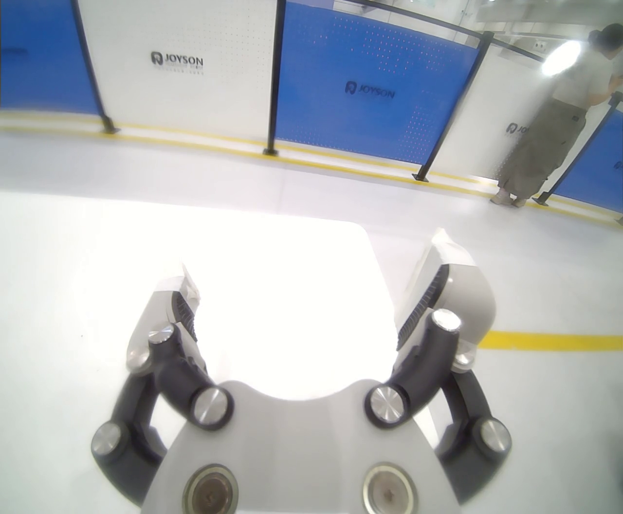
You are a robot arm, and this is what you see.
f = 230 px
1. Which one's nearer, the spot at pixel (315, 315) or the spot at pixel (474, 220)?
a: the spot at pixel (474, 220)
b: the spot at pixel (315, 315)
b
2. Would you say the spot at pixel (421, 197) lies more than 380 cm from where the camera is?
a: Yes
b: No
b
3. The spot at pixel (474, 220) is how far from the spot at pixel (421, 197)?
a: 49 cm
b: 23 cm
a
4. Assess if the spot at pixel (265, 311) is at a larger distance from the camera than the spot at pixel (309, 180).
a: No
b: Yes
a
